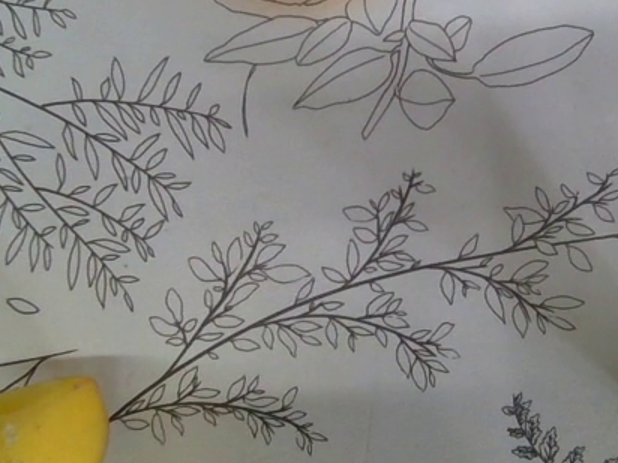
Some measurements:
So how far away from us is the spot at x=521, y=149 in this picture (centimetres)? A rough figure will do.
9 cm.
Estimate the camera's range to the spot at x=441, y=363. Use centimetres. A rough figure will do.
10 cm.
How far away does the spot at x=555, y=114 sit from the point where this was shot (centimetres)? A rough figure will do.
9 cm.
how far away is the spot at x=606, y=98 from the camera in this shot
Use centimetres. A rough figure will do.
9 cm.
